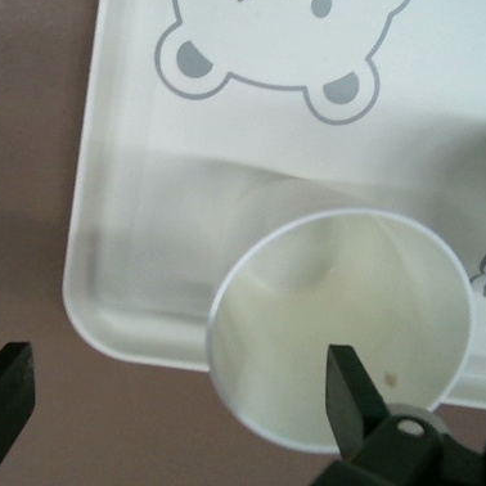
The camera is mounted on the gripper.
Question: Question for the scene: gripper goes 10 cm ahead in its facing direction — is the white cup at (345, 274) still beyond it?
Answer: no

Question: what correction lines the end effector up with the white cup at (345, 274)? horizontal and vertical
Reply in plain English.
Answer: The planar move that aligns the end effector with the white cup at (345, 274) is 7.0 cm right and 1.6 cm up.

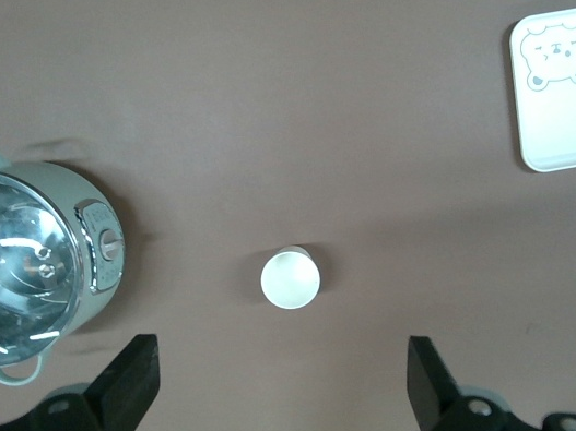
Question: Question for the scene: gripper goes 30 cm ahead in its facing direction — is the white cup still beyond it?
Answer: yes

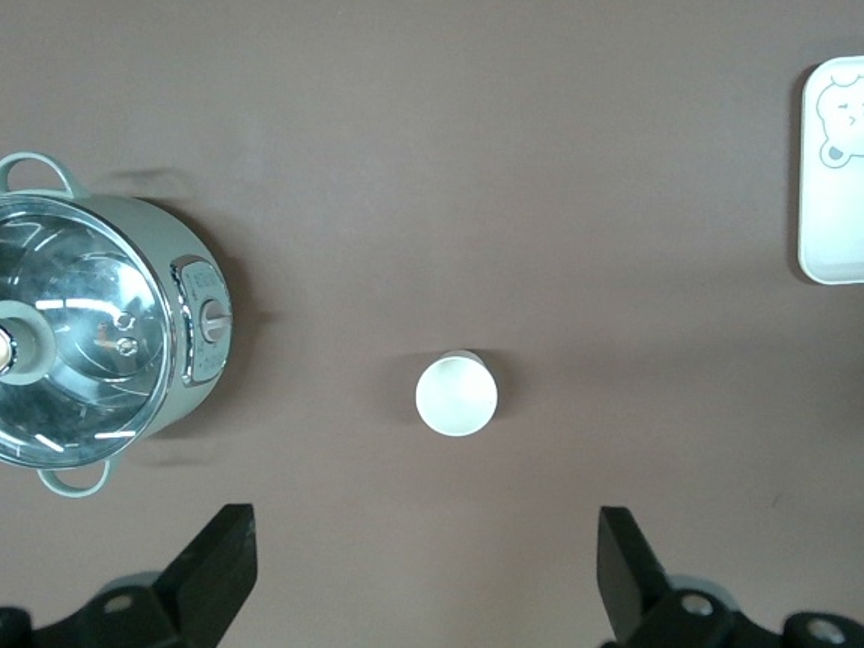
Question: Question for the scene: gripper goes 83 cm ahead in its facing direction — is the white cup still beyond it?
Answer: no

